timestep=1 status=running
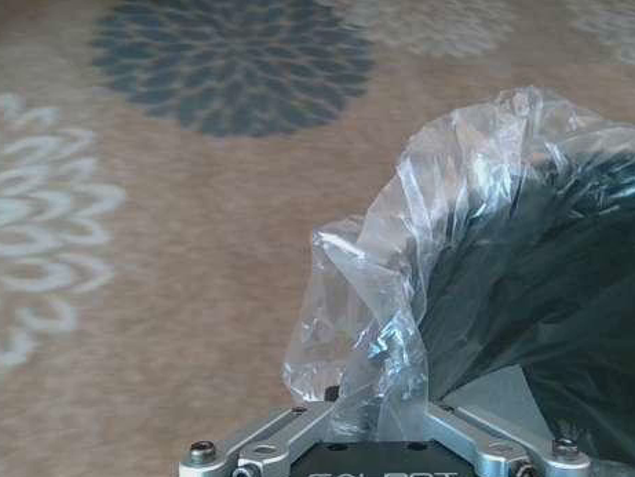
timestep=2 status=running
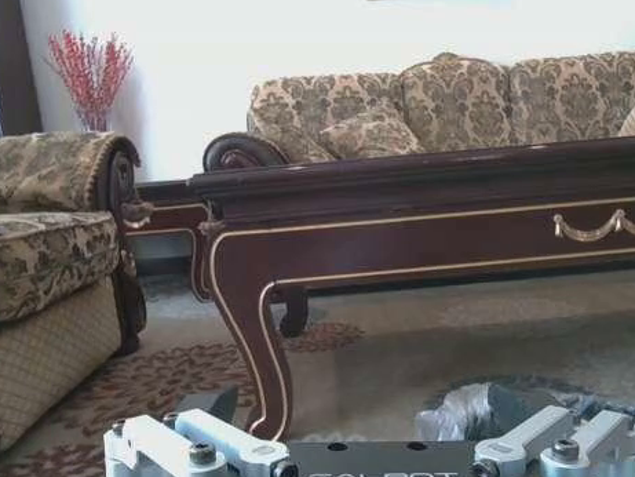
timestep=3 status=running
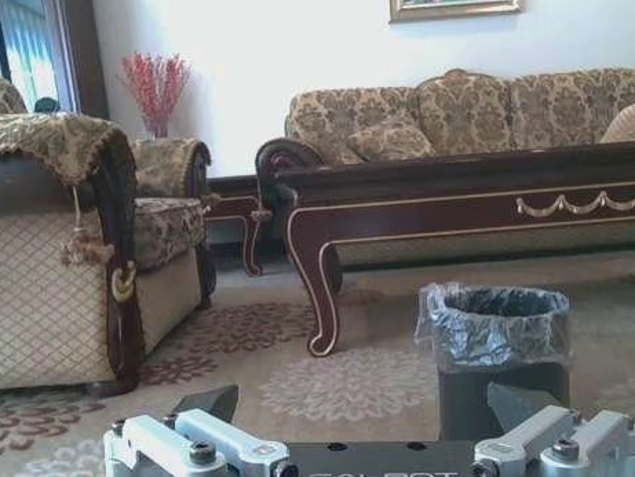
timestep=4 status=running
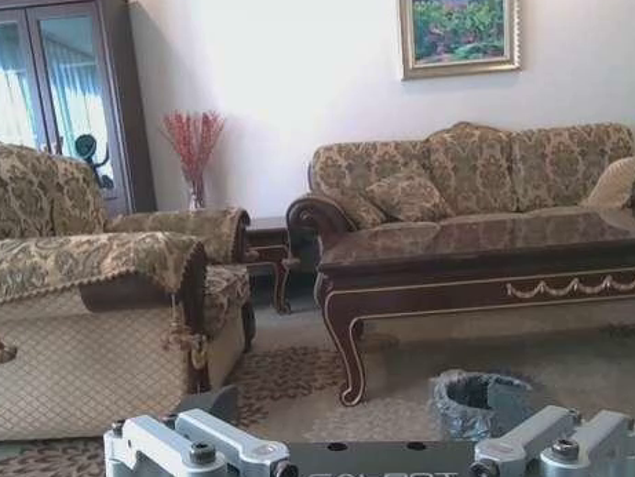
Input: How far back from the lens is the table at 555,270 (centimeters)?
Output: 174.9 cm.
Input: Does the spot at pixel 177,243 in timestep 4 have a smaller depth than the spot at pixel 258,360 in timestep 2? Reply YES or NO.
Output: NO.
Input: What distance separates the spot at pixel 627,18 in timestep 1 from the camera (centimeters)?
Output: 97.3 cm.
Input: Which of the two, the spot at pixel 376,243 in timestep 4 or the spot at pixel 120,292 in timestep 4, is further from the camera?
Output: The spot at pixel 376,243 in timestep 4.
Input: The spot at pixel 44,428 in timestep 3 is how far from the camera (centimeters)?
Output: 117.3 cm.
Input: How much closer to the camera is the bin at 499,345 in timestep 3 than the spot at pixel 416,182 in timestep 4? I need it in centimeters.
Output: 256.0 cm.
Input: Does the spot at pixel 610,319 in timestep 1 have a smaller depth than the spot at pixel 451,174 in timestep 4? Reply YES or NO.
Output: YES.
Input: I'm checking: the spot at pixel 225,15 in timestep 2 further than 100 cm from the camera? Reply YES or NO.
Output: YES.
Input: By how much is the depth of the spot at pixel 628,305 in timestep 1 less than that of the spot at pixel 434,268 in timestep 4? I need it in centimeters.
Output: 152.7 cm.
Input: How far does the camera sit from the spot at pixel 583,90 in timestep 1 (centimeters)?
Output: 81.2 cm.
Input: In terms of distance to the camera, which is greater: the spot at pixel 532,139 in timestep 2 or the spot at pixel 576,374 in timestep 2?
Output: The spot at pixel 532,139 in timestep 2.
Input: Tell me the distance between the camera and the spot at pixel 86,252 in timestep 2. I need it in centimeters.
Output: 124.9 cm.
